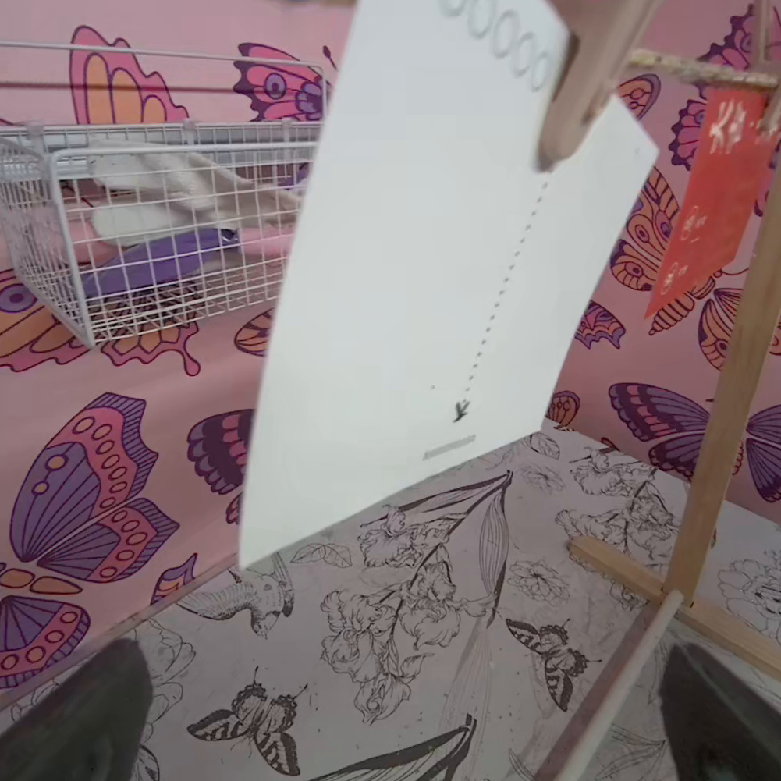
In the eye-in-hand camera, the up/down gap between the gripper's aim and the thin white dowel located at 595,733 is 13 inches down.
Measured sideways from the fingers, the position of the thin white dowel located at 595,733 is 6 inches right.
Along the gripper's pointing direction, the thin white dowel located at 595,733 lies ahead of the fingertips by 7 inches.
